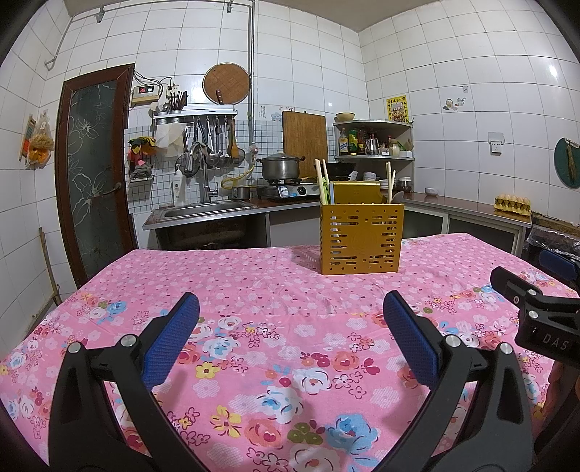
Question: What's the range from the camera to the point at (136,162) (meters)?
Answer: Maybe 1.169 m.

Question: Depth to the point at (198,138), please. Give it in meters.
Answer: About 1.337 m.

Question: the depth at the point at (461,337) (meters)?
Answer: Around 0.192 m.

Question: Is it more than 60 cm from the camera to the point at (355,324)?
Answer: No

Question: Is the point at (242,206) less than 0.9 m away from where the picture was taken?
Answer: No

